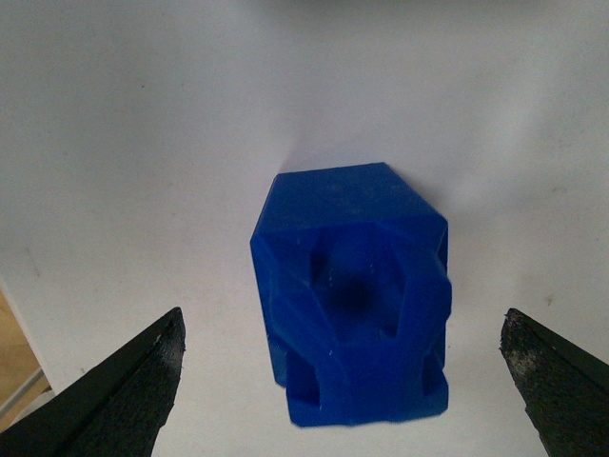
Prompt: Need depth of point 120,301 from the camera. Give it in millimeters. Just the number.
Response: 164

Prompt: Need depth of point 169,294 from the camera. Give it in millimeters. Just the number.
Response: 163

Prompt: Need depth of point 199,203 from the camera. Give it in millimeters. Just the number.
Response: 149

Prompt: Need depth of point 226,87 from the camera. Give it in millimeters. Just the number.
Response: 134

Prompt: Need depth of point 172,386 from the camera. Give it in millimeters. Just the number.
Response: 91

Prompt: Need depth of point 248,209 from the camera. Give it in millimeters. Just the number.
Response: 150

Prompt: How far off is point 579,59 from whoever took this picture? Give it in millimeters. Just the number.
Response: 134

